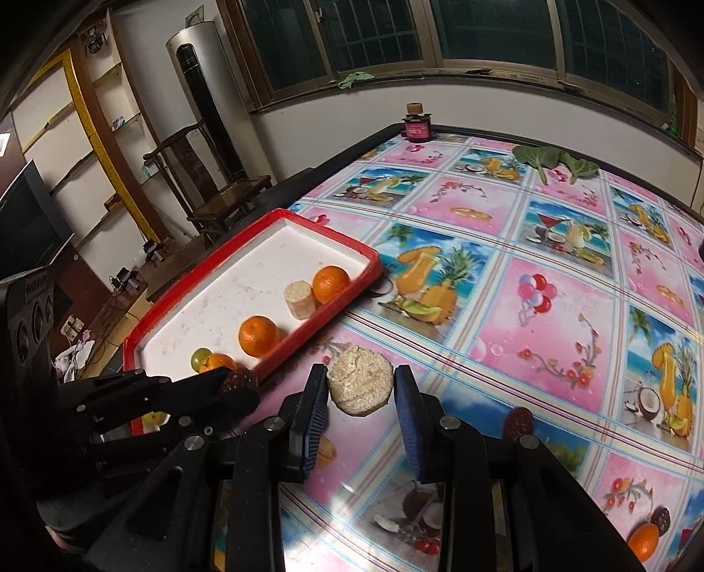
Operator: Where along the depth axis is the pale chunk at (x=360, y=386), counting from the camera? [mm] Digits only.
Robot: 109
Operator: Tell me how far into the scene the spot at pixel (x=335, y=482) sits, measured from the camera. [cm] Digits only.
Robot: 15.5
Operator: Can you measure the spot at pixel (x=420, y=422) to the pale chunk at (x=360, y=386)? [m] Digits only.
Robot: 0.036
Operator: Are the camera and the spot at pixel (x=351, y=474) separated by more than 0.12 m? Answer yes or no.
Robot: Yes
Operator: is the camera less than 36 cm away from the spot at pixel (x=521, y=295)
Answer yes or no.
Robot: Yes
